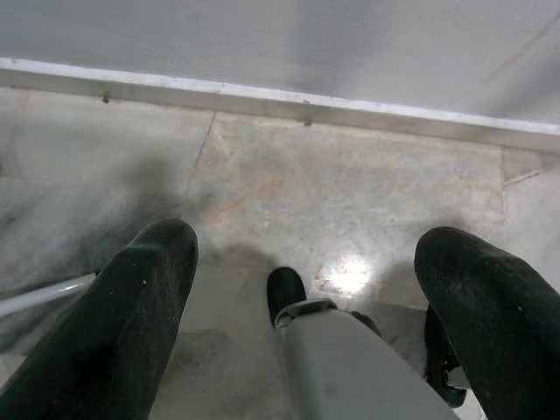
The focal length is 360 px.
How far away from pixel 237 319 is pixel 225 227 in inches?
6.65

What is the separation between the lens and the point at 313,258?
2.206 ft

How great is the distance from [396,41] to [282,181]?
1.045ft

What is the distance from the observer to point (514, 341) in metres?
0.07

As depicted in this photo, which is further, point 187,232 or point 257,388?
point 257,388

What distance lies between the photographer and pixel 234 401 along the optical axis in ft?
2.09

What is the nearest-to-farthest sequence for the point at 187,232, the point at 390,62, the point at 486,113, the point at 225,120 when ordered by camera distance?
1. the point at 187,232
2. the point at 390,62
3. the point at 486,113
4. the point at 225,120

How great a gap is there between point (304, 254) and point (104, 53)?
1.522 ft

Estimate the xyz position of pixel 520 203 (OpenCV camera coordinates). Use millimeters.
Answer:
(457, -14, 695)

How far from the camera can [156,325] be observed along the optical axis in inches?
2.81

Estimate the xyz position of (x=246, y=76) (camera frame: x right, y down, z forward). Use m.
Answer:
(-0.062, -0.207, 0.550)

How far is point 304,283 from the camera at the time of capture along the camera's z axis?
0.67 metres

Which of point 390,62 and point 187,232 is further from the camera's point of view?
point 390,62

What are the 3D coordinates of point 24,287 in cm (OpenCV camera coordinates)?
(-47.4, 14.0, 63.8)

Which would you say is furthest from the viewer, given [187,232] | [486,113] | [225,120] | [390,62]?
[225,120]

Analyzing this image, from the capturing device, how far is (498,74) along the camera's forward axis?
46.1 centimetres

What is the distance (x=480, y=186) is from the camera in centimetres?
69.5

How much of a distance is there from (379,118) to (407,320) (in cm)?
37.6

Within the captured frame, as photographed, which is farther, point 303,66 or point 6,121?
point 6,121

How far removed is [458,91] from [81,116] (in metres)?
0.65

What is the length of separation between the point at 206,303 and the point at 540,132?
661 mm

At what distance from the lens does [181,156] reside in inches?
26.13

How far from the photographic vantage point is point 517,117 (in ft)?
1.89
